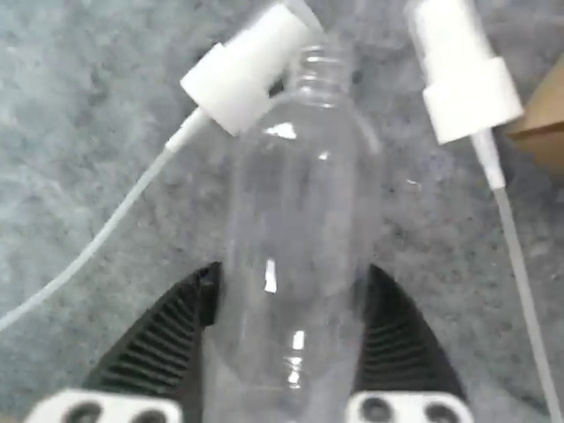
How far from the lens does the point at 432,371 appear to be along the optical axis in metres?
0.087

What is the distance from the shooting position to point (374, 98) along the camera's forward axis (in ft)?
0.425

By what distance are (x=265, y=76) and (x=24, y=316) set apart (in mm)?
128

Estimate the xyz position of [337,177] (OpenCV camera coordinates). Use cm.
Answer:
(1.5, -1.1, 12.4)

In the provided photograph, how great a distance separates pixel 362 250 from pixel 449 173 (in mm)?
38

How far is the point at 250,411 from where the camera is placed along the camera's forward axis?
0.138 meters

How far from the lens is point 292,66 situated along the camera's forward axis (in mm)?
120

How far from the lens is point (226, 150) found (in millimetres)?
136

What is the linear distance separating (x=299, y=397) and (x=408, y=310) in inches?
2.10

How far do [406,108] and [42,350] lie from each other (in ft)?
0.522

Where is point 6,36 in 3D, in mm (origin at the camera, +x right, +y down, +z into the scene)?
(-101, -62, 140)

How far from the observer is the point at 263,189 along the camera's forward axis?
4.89 inches

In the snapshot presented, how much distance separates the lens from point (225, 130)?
13.5cm

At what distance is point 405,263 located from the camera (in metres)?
0.134

